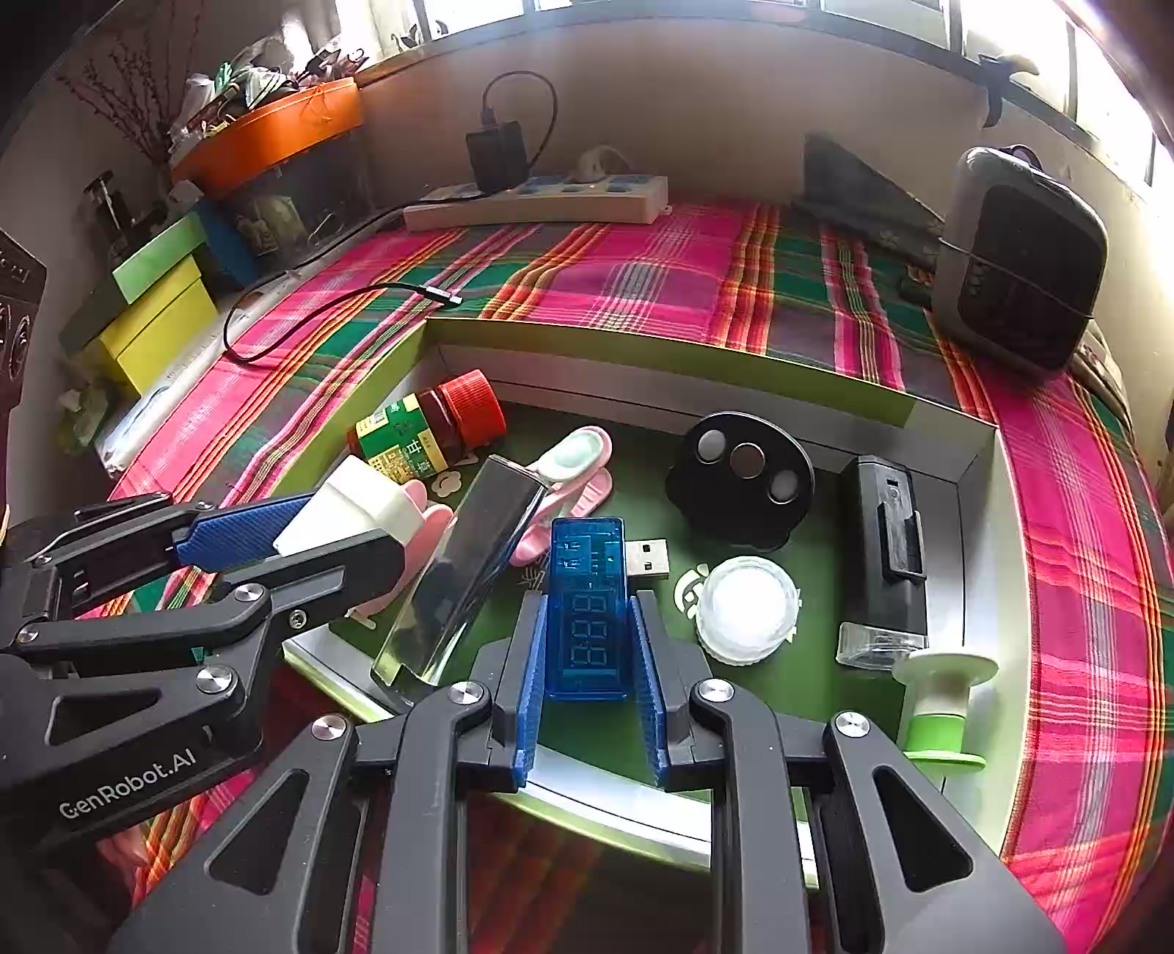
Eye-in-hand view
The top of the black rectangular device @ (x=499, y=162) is nine centimetres above the table.
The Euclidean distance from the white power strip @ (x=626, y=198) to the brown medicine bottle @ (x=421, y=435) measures twenty-eight centimetres.
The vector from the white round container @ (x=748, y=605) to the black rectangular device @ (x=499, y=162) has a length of forty-one centimetres.
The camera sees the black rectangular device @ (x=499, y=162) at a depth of thirty-three centimetres.
